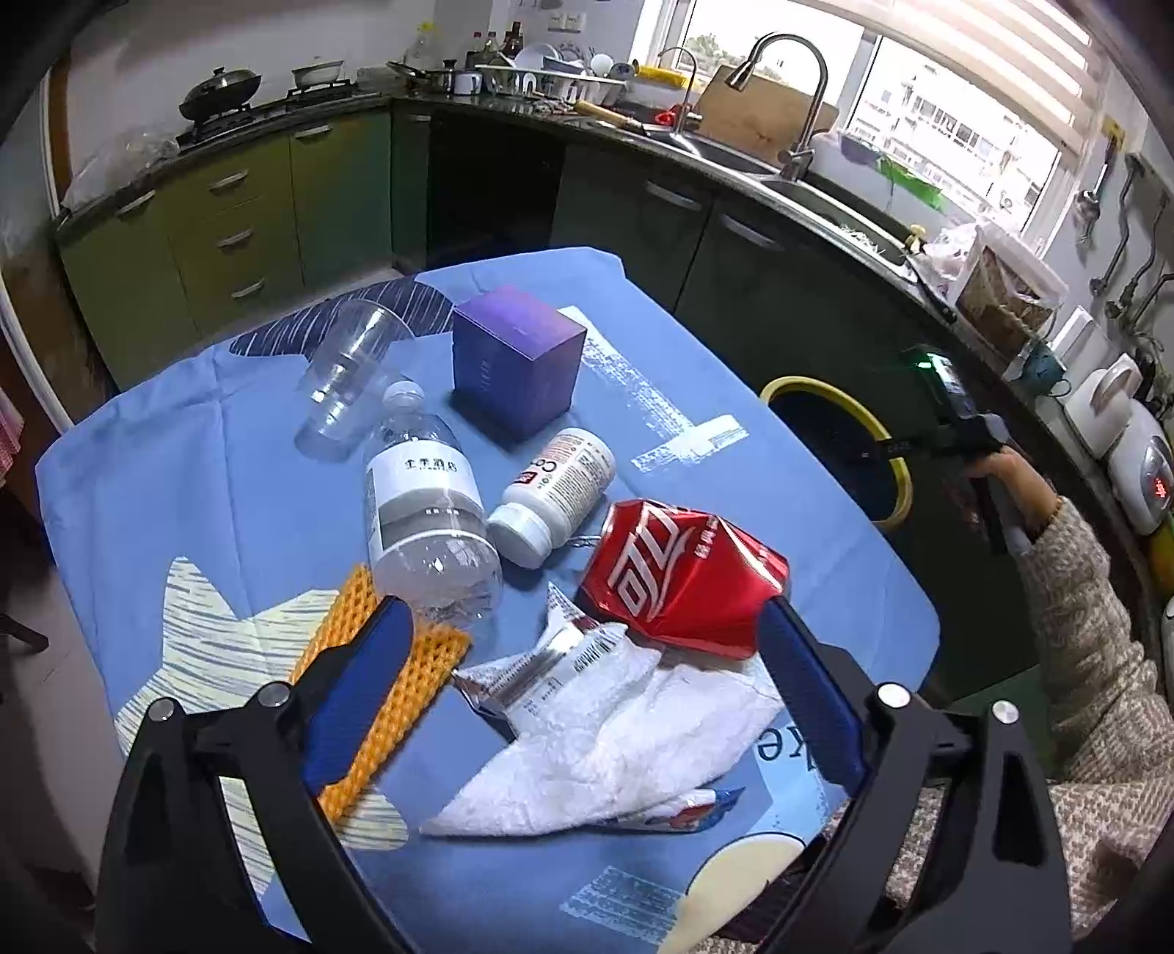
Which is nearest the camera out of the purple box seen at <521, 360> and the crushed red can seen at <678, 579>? That would be the crushed red can.
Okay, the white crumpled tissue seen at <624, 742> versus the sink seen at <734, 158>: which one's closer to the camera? The white crumpled tissue sits closer.
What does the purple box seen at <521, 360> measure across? Just about 94 mm.
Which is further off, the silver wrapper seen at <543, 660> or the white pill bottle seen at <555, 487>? The white pill bottle is further away.
